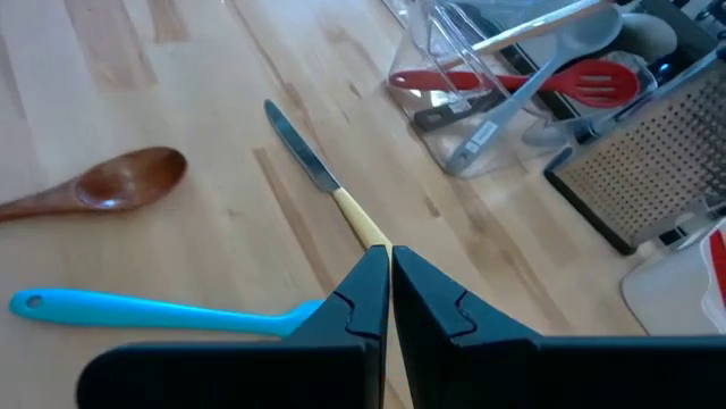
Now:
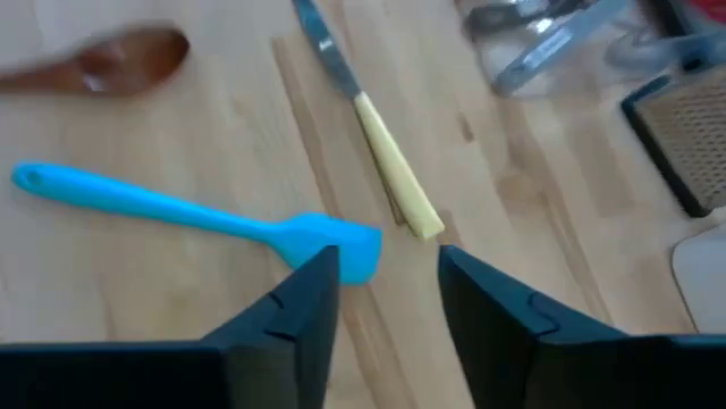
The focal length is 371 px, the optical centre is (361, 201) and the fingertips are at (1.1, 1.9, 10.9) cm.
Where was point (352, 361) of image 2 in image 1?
out of view
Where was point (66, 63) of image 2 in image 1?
[66, 187]
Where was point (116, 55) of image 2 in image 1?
[117, 173]
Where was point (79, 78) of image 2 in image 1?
[81, 199]
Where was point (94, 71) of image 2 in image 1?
[96, 190]
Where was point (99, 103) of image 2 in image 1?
[100, 221]
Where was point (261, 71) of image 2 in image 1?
[249, 177]
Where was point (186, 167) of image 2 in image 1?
[189, 272]
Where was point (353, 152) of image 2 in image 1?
[341, 240]
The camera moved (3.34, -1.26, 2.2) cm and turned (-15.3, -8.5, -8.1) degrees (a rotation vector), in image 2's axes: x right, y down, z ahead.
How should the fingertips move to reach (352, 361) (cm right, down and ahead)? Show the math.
Same point in image 1: out of view, so can't triangulate
Estimated depth ~ 22.5 cm
Right of the camera = (x - centre x) * depth / focal length = (352 - 361) * 22.5 / 371 = -0.5 cm
Down from the camera = (y - centre y) * depth / focal length = (361 - 201) * 22.5 / 371 = 9.7 cm
Offset = (right, down, depth) - fingertips = (-0.5, 9.7, 22.5) - (1.1, 1.9, 10.9) = (-1.6, 7.8, 11.6) cm
Would closing now pinch that exact spot? no
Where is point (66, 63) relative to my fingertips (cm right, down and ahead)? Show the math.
Same point in image 1: (66, 187)
Lens distortion: small
Without the rotation = (66, 187) rotated by (15.3, 8.5, 8.1) degrees = (144, 54)
Disparity in x = 144 - 66 = 78 px
Pixels from centre = 144 - 361 = -217 px
Depth = (focal length * move right - pixels from centre * move ahead) / disparity = (371 * 3.34 - (-217) * 2.2) / 78 = (1239.14 - (-477.4)) / 78 = 1716.54 / 78 = 22.0 cm
Right of the camera ~ -17.8 cm
Down from the camera ~ -8.4 cm
Offset = (right, down, depth) - fingertips = (-17.8, -8.4, 22.0) - (1.1, 1.9, 10.9) = (-18.9, -10.3, 11.1) cm
Would closing now pinch that exact spot? no
